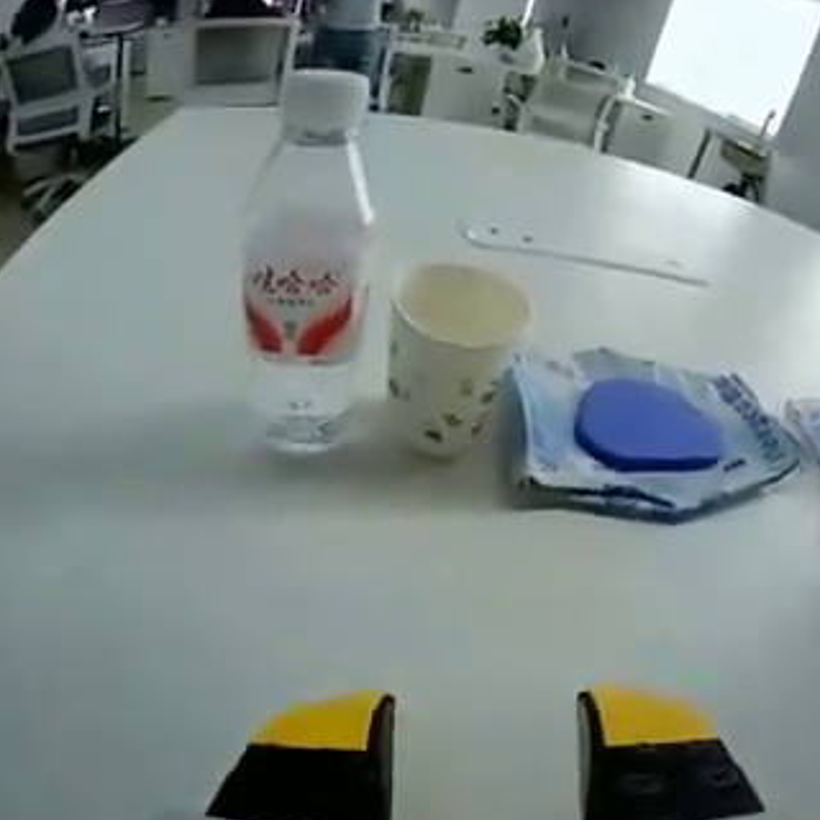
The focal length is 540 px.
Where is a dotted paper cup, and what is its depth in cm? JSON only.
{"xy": [454, 357], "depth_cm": 22.3}
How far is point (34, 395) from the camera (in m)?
0.234
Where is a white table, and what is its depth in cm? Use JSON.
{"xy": [114, 593], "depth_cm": 18.0}
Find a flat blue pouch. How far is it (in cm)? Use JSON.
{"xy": [639, 429], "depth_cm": 31.8}
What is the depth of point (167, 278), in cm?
33.8
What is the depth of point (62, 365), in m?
0.255
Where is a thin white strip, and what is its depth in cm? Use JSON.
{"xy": [580, 252], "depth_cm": 52.8}
